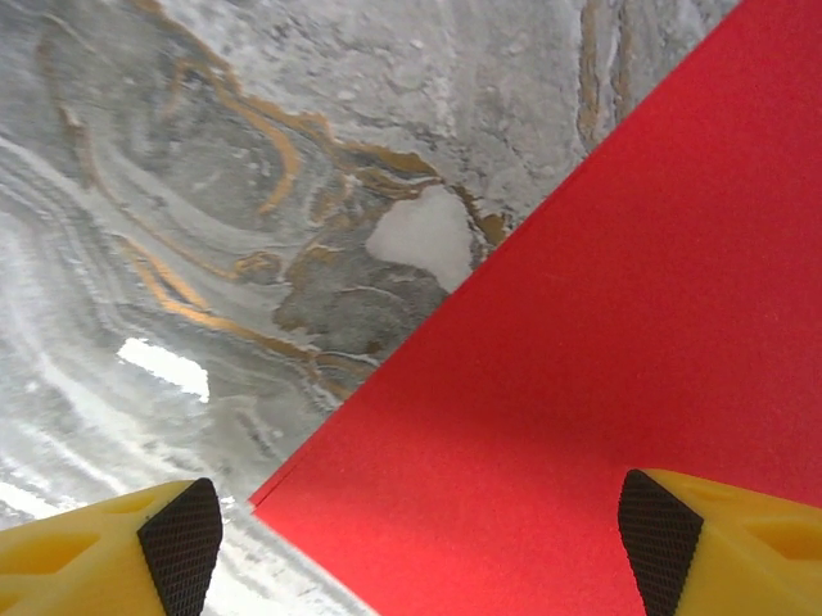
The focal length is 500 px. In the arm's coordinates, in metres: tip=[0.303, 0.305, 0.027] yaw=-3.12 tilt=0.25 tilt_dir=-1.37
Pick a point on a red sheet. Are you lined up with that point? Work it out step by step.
Red sheet: pixel (640, 330)
Going straight down, the gripper lands at: (420, 462)
Error right in the image ~ 0.044 m
Error up in the image ~ 0.028 m
Image right, in the arm's axes = (cos(yaw), sin(yaw)) = (cos(-3.12), sin(-3.12)) = (-1.000, -0.022)
Image up, in the arm's axes = (-sin(yaw), cos(yaw)) = (0.022, -1.000)
Move = error right * image right + error up * image up = 0.044 * (-1.000, -0.022) + 0.028 * (0.022, -1.000) = (-0.043, -0.029) m
Goal = tip + move = (0.303, 0.305) + (-0.043, -0.029) = (0.260, 0.276) m
Length of the move = sqrt((-0.043)**2 + (-0.029)**2) = 0.052 m
Lined up (within 0.02 m)? 0.052 >= 0.02, so no
